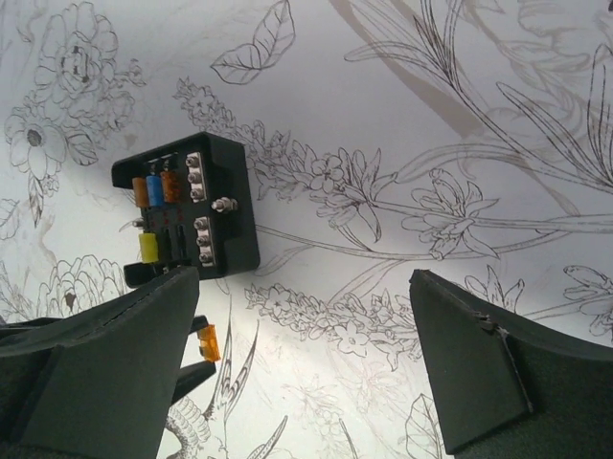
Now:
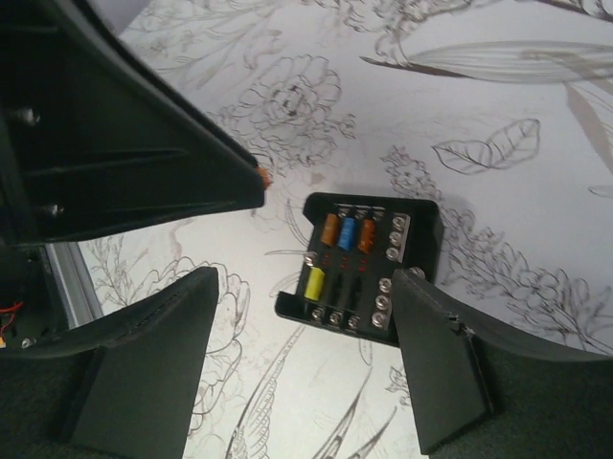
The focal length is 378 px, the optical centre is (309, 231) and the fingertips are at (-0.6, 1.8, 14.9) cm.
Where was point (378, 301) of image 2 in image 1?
[198, 242]
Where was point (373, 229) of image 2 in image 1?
[173, 177]
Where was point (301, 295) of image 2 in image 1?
[143, 261]
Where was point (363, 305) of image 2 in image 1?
[191, 250]
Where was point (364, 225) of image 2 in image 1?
[161, 177]
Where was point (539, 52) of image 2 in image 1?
out of view
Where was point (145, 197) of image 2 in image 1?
out of view
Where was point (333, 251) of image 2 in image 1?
[153, 210]
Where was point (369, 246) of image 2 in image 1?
[175, 195]
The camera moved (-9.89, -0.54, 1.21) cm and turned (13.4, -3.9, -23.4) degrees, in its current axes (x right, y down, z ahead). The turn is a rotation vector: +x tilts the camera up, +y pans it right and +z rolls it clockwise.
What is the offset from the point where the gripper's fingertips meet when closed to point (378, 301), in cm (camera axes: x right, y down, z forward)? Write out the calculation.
Same point in image 1: (198, 242)
Lens distortion: small
Corrected for the turn = (198, 242) rotated by (-13.4, 3.9, 23.4) degrees = (210, 288)
Disparity in x = 210 - 378 = -168 px
Pixels from centre = 210 - 309 = -99 px
Depth = (focal length * move right - pixels from centre * move ahead) / disparity = (378 * (-9.89) - (-99) * 1.21) / (-168) = (-3738.42 - (-119.79)) / (-168) = -3618.63 / (-168) = 21.5 cm
Right of the camera = (x - centre x) * depth / focal length = (378 - 309) * 21.5 / 378 = 3.9 cm
Down from the camera = (y - centre y) * depth / focal length = (301 - 231) * 21.5 / 378 = 4.0 cm
From the fingertips = (right, down, depth) - fingertips = (3.9, 4.0, 21.5) - (-0.6, 1.8, 14.9) = (4.5, 2.2, 6.6) cm
Between the fingers? no
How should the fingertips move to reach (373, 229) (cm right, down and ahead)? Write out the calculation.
Same point in image 1: (173, 177)
Lens distortion: small
Corrected for the turn = (173, 177) rotated by (-13.4, 3.9, 23.4) degrees = (217, 221)
Disparity in x = 217 - 373 = -156 px
Pixels from centre = 217 - 309 = -92 px
Depth = (focal length * move right - pixels from centre * move ahead) / disparity = (378 * (-9.89) - (-92) * 1.21) / (-156) = (-3738.42 - (-111.32)) / (-156) = -3627.1 / (-156) = 23.3 cm
Right of the camera = (x - centre x) * depth / focal length = (373 - 309) * 23.3 / 378 = 3.9 cm
Down from the camera = (y - centre y) * depth / focal length = (229 - 231) * 23.3 / 378 = -0.1 cm
From the fingertips = (right, down, depth) - fingertips = (3.9, -0.1, 23.3) - (-0.6, 1.8, 14.9) = (4.5, -1.9, 8.4) cm
Between the fingers? no
